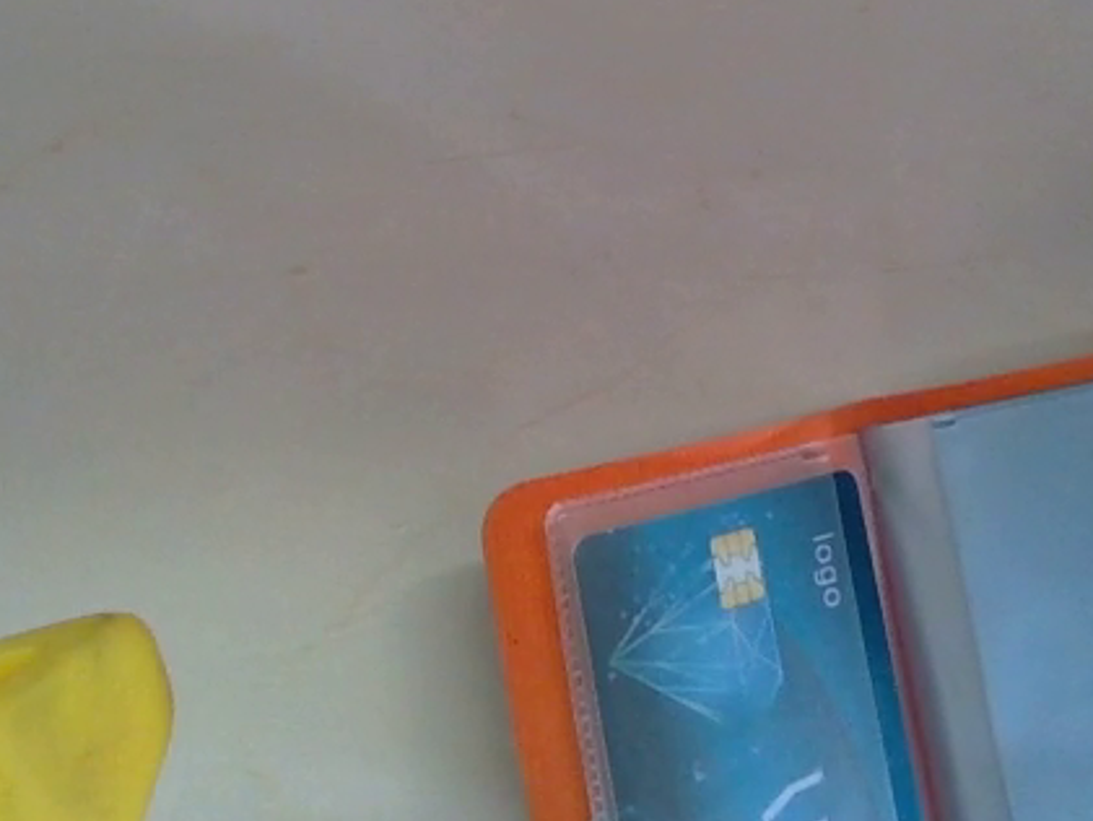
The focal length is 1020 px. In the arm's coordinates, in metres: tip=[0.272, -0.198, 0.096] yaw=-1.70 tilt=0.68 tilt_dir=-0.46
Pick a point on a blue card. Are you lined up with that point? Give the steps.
Blue card: pixel (749, 707)
Spot straight below the gripper: (577, 601)
Error right in the image ≈ 0.024 m
Error up in the image ≈ -0.016 m
Image right, in the arm's axes = (cos(yaw), sin(yaw)) = (cos(-1.70), sin(-1.70)) = (-0.129, -0.992)
Image up, in the arm's axes = (-sin(yaw), cos(yaw)) = (0.992, -0.129)
Move = error right × image right + error up × image up = 0.024 × (-0.129, -0.992) + (-0.016) × (0.992, -0.129) = (-0.019, -0.022) m
Target = tip + move = (0.272, -0.198) + (-0.019, -0.022) = (0.253, -0.220) m
Distance to move = √((-0.019)² + (-0.022)²) = 0.029 m
Lined up (within 0.02 m)? 0.029 ≥ 0.02, so no
